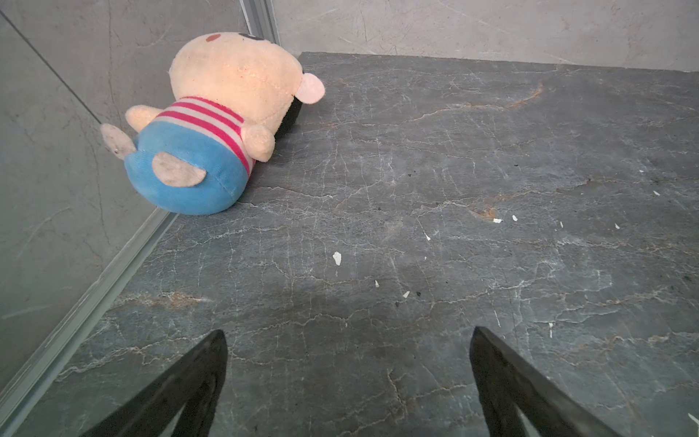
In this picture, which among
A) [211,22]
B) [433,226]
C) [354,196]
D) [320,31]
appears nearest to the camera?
[433,226]

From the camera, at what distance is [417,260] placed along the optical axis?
0.179 metres

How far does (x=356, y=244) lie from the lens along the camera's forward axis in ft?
0.624

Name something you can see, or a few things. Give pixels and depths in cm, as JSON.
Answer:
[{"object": "striped plush doll", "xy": [211, 125], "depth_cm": 18.2}]

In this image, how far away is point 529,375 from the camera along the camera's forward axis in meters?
0.070

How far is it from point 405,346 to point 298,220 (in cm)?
11.9

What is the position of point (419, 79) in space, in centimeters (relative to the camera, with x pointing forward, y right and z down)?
(32.8, 9.5, -16.1)

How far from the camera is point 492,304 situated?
15.9 centimetres

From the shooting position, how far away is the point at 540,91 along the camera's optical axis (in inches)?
11.69

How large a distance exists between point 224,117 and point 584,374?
279 millimetres

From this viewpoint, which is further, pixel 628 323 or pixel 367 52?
pixel 367 52

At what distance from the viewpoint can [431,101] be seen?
0.298 m

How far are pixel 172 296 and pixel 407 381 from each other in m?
0.166

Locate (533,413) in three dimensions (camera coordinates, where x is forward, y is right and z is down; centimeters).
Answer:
(6.3, 4.7, 5.0)

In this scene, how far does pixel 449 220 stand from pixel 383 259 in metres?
0.063

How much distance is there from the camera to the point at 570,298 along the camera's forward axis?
0.520 ft

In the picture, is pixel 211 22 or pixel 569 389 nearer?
pixel 569 389

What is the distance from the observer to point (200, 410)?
8.2cm
